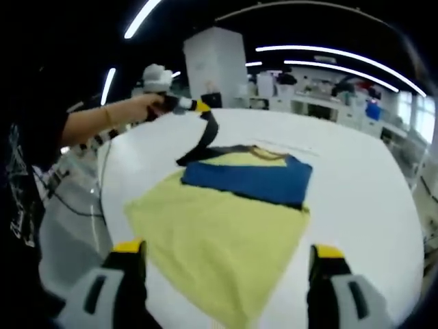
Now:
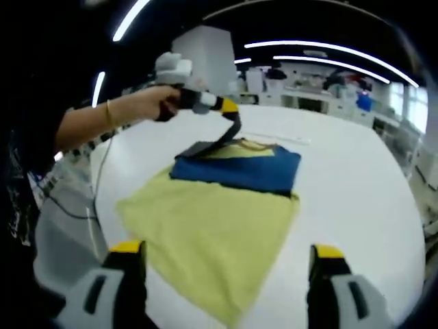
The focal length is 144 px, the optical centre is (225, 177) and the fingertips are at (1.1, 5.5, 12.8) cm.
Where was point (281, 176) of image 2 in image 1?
[293, 188]
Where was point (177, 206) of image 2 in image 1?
[187, 212]
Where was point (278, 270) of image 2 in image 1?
[286, 279]
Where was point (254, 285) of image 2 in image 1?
[263, 293]
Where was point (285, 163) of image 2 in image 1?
[296, 174]
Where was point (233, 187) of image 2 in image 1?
[245, 197]
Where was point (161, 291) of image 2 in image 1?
[168, 295]
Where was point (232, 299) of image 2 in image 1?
[241, 307]
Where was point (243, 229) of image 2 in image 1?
[255, 240]
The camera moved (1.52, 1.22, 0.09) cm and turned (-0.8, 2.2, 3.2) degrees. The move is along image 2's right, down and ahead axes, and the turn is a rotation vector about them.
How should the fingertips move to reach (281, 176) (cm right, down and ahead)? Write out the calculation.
Match in image 1: (293, 188)
Lens distortion: small
Corrected for the turn = (293, 188) rotated by (0.8, -2.2, -3.2) degrees = (287, 182)
Disparity in x = 287 − 281 = 6 px, too small to triangulate
Estimated depth ≈ 29.3 cm
Right of the camera ≈ 12.2 cm
Down from the camera ≈ -0.3 cm
From the fingertips = (right, down, depth) − fingertips = (12.2, -0.3, 29.3) − (1.1, 5.5, 12.8) = (11.1, -5.8, 16.5) cm
Between the fingers? no
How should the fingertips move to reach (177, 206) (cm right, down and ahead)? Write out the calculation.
Match in image 1: (187, 212)
Lens distortion: small
Corrected for the turn = (187, 212) rotated by (0.8, -2.2, -3.2) degrees = (183, 212)
Disparity in x = 183 − 177 = 6 px, too small to triangulate
Estimated depth ≈ 27.6 cm
Right of the camera ≈ -9.6 cm
Down from the camera ≈ 5.9 cm
From the fingertips = (right, down, depth) − fingertips = (-9.6, 5.9, 27.6) − (1.1, 5.5, 12.8) = (-10.7, 0.4, 14.8) cm
Between the fingers? no
